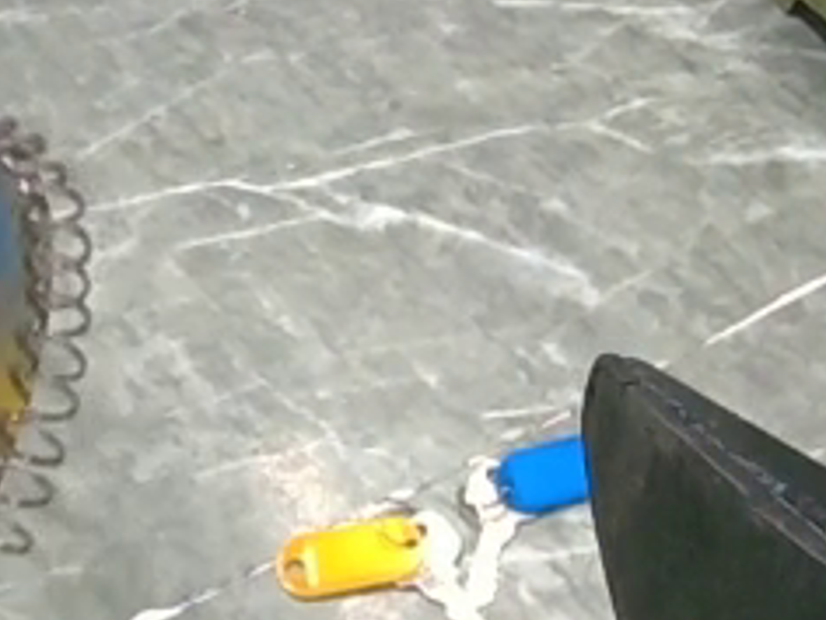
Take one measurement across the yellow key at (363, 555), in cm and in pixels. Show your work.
Actual span ≈ 4.8 cm
Opposite edges: (282, 570), (426, 545)
Apparent span = √((426 - 282)² + (570 - 545)²) = 146 px
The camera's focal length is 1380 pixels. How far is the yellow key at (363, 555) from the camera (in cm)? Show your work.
Depth = focal length · actual span / apparent span = 1380 · 4.8 / 146 = 45.4 cm
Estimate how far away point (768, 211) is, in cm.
51.5
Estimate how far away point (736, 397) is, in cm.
46.7
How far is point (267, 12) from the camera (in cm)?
63.5
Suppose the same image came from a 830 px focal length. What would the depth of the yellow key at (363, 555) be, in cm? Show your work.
Depth = focal length · actual span / apparent span = 830 · 4.8 / 146 = 27.3 cm
